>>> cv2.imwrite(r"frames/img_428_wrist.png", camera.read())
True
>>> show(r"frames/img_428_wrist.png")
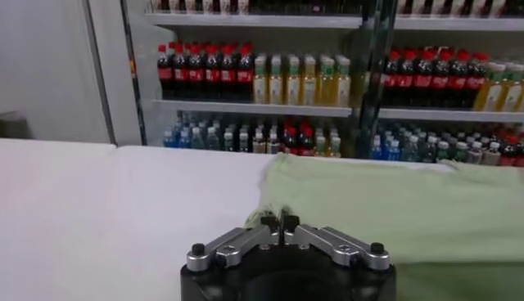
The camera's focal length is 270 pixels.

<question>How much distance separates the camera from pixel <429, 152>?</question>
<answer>120.9 centimetres</answer>
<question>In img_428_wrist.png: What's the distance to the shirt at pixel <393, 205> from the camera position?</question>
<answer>37.1 centimetres</answer>
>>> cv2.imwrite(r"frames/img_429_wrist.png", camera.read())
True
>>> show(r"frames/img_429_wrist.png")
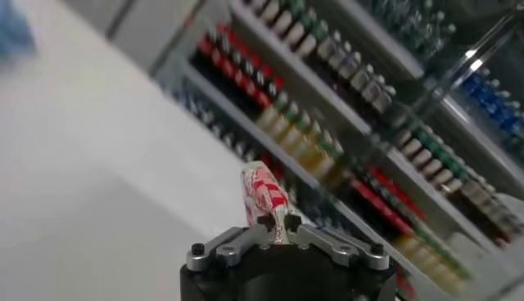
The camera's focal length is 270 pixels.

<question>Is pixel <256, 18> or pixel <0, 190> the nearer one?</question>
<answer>Pixel <0, 190></answer>
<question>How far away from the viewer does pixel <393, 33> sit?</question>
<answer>124.3 centimetres</answer>
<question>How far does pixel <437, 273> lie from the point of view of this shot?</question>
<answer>139.9 centimetres</answer>
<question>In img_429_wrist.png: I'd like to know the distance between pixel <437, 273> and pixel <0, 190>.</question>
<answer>174.2 centimetres</answer>
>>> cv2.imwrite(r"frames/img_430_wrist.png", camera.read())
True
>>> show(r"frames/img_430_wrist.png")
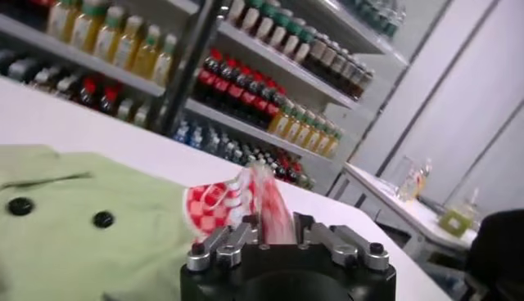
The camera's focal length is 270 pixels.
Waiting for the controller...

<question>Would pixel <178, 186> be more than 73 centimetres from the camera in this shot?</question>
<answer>No</answer>
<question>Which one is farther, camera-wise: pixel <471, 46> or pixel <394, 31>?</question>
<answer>Pixel <471, 46></answer>
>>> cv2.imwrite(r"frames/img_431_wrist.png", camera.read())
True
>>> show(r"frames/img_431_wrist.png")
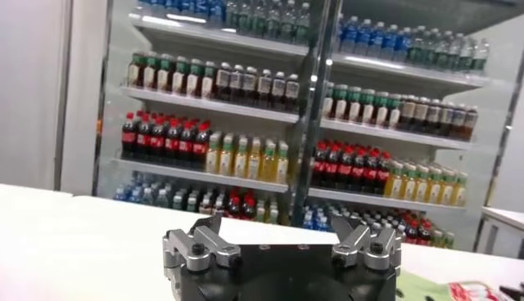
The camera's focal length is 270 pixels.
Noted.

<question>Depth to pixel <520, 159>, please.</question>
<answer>205.2 centimetres</answer>
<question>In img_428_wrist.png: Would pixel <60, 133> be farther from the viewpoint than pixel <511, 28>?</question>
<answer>Yes</answer>
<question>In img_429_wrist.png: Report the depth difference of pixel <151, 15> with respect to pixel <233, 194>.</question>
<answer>133.5 centimetres</answer>
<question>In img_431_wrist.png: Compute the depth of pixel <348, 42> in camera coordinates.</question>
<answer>140.9 centimetres</answer>
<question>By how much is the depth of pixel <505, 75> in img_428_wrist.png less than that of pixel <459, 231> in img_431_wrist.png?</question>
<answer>39.2 centimetres</answer>
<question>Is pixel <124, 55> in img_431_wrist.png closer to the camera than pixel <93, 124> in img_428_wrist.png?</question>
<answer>Yes</answer>
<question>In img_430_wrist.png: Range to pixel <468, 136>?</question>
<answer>264.1 centimetres</answer>
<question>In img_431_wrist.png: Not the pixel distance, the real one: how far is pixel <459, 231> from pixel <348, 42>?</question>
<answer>120.3 centimetres</answer>
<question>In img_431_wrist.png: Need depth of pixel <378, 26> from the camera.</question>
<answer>140.7 centimetres</answer>
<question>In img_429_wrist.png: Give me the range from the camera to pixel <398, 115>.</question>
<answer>115.0 centimetres</answer>
